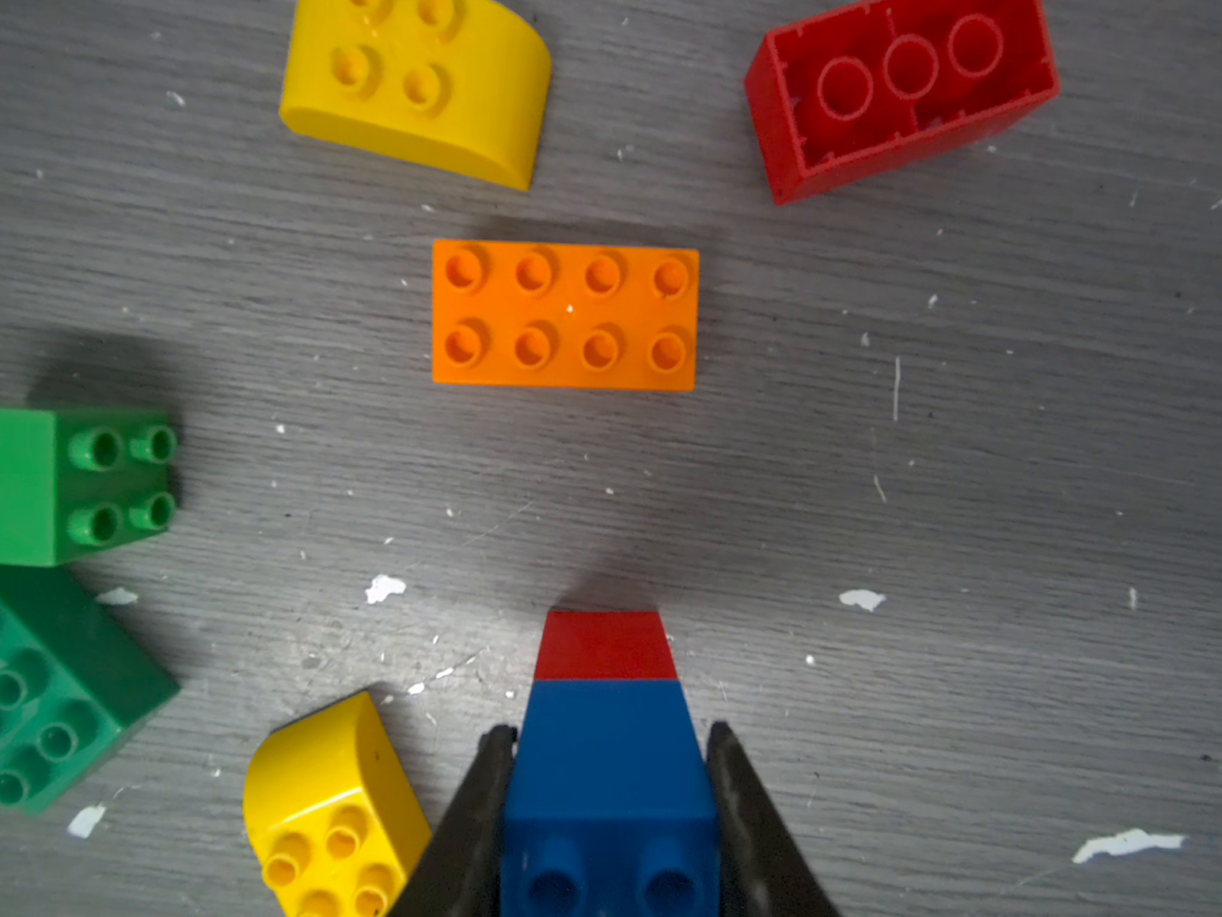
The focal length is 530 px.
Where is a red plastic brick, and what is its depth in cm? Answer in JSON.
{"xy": [605, 645], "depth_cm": 12.4}
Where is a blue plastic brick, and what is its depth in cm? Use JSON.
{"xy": [612, 756], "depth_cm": 8.5}
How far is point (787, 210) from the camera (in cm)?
14.1
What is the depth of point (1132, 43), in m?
0.139
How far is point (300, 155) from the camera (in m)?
0.137
